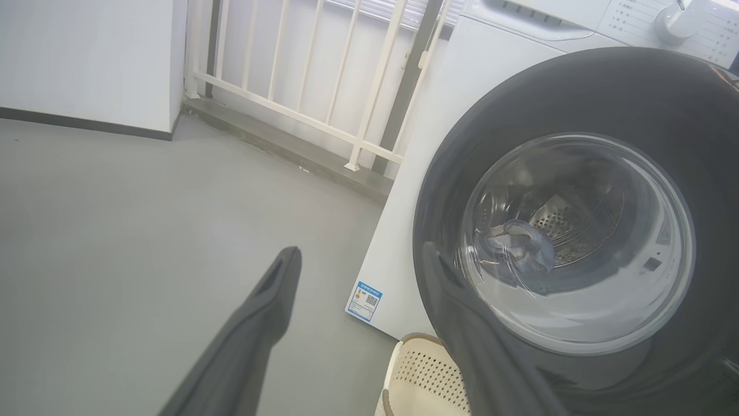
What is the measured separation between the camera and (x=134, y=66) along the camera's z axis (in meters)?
1.103

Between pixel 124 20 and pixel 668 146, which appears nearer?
pixel 668 146

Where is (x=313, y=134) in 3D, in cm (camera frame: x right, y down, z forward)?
(-28.5, -34.7, 145.9)

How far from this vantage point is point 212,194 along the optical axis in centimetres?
99.3

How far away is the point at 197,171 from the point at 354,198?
0.654 meters

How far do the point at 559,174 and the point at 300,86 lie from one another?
1182 mm

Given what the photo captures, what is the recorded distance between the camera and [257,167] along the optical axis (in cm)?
128.4

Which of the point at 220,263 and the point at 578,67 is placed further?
the point at 220,263

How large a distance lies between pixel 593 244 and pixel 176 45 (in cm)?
164.0

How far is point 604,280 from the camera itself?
0.499 metres

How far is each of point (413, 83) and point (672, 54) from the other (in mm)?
892

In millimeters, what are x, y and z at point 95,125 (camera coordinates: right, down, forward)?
(-1158, -323, 1136)

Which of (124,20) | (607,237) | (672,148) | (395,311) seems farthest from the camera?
(124,20)

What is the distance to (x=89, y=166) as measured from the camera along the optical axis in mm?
917

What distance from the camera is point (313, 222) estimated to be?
40.58 inches

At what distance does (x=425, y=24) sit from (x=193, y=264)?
1.145 meters

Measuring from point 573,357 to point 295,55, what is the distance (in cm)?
145.3

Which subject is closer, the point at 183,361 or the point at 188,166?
the point at 183,361

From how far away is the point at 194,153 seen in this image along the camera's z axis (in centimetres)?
121.7

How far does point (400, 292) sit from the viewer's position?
0.628m

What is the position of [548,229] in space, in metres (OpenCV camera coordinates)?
(0.362, 0.058, 0.557)

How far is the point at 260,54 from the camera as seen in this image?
136.3 cm

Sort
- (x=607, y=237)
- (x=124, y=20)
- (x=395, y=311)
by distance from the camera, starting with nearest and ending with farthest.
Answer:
(x=607, y=237) → (x=395, y=311) → (x=124, y=20)
